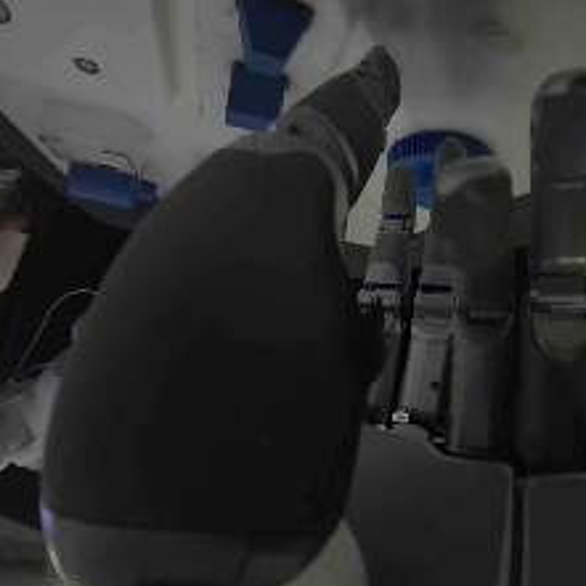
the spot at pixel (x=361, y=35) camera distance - 11.8 centimeters
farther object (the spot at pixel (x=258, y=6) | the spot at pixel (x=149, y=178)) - the spot at pixel (x=149, y=178)
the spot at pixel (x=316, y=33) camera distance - 10.8 centimeters
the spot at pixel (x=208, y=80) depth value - 14.4 centimeters
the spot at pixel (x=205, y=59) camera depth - 13.0 centimeters
